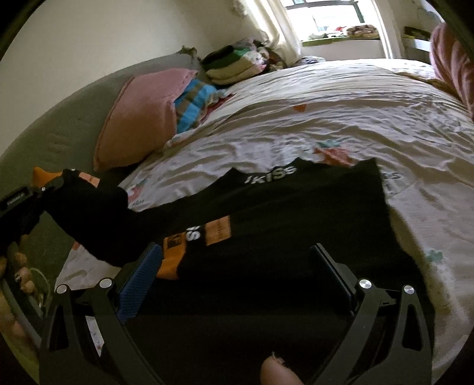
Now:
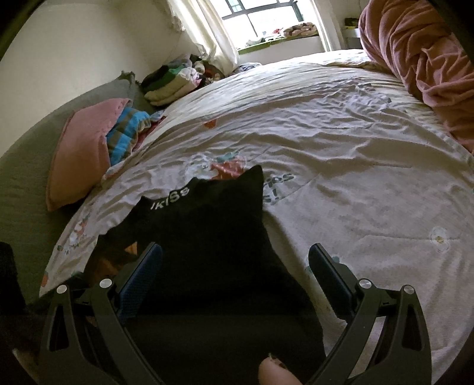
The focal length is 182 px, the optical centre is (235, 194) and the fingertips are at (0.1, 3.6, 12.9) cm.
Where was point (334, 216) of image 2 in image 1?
[435, 218]
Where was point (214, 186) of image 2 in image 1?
[327, 170]
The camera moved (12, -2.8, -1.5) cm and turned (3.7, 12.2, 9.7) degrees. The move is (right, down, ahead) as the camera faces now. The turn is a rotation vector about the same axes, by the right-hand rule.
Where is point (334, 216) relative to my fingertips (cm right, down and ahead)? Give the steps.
In image 1: (435, 218)
Lens distortion: too large to triangulate
Depth ~ 19.2 cm
Right of the camera ~ 11.7 cm
Down from the camera ~ 2.6 cm
Offset = (right, down, depth) - fingertips = (11.7, 2.6, 19.2) - (0.1, 3.6, 12.9) = (11.6, -1.0, 6.3) cm
Would the fingertips close on that exact spot? no
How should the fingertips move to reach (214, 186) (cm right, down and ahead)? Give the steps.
In image 1: (327, 170)
Lens distortion: too large to triangulate
Depth ~ 31.8 cm
Right of the camera = (x - centre x) * depth / focal length = (214 - 235) * 31.8 / 182 = -3.7 cm
Down from the camera = (y - centre y) * depth / focal length = (186 - 194) * 31.8 / 182 = -1.4 cm
Offset = (right, down, depth) - fingertips = (-3.7, -1.4, 31.8) - (0.1, 3.6, 12.9) = (-3.8, -5.0, 18.9) cm
Would the fingertips close on that exact spot? no
